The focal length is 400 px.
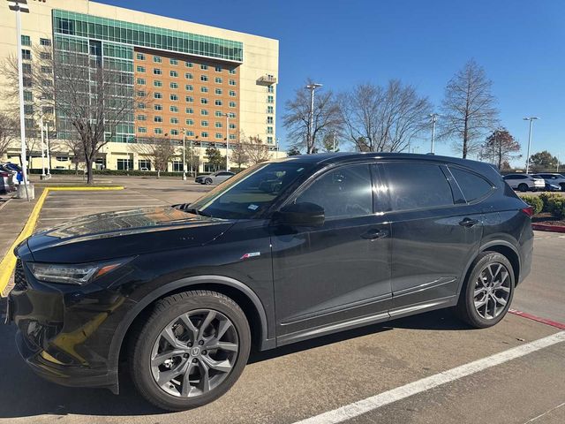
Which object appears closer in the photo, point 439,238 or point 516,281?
point 439,238

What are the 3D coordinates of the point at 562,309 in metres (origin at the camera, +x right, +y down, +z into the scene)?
(3.35, 1.17, 4.83)

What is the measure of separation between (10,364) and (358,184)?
332cm

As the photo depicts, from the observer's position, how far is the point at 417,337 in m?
3.99

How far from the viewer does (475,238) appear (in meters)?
3.99

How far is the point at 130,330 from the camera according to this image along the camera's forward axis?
2.60 metres

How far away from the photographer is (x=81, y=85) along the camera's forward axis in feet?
89.2

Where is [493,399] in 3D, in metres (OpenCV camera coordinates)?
(1.52, 1.35, 2.91)

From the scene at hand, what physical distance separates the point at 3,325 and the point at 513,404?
183 inches

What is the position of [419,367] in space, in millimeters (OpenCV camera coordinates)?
(1146, 1301, 3377)

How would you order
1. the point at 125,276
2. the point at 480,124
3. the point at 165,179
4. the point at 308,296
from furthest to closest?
the point at 165,179 > the point at 480,124 > the point at 308,296 > the point at 125,276

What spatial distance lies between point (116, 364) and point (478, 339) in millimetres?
3311

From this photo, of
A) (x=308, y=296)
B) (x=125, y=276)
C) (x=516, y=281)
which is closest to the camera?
(x=125, y=276)

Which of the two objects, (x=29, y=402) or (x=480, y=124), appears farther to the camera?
(x=480, y=124)

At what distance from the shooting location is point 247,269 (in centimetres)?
284

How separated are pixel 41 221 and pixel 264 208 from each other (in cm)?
1068

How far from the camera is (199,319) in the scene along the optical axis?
277 centimetres

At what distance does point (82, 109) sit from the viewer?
27828 millimetres

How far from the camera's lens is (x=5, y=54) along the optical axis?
7250 centimetres

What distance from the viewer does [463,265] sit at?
3961mm

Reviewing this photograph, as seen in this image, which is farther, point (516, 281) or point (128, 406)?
point (516, 281)

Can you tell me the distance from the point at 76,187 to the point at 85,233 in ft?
87.7

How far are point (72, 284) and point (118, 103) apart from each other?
29.6 metres
